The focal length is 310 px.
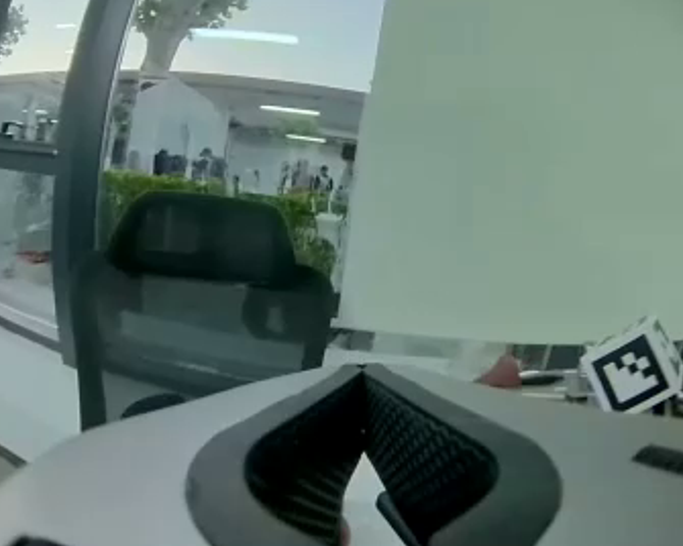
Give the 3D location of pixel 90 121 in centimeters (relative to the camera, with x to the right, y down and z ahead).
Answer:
(-76.5, -42.0, 71.0)

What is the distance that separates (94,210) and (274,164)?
63.5 cm

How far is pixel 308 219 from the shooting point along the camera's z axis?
77.5 cm

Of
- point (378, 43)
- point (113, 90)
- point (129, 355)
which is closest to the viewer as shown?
point (129, 355)

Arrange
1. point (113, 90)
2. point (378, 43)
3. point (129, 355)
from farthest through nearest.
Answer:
point (113, 90), point (378, 43), point (129, 355)

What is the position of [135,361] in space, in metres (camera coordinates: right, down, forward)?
(-0.390, 0.181, 0.537)

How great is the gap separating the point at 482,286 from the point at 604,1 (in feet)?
3.29

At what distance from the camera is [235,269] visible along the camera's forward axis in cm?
61.1

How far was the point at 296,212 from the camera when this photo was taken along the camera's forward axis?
769mm

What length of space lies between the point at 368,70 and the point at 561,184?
1.954 ft

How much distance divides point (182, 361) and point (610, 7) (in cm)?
151.7

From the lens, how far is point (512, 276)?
74.9 centimetres

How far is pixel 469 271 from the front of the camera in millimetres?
746

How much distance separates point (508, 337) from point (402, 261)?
1.247 feet

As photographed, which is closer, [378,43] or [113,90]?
[378,43]

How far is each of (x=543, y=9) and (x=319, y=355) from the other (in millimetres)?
1081

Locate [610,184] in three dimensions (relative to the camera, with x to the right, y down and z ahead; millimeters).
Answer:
(779, -226, 683)

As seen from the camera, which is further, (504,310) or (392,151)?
(504,310)

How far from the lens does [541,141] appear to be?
25.87 inches

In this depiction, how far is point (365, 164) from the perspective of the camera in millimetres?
687

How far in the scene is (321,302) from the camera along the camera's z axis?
667 millimetres

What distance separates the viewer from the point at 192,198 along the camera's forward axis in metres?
0.58

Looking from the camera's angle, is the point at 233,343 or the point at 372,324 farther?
the point at 372,324
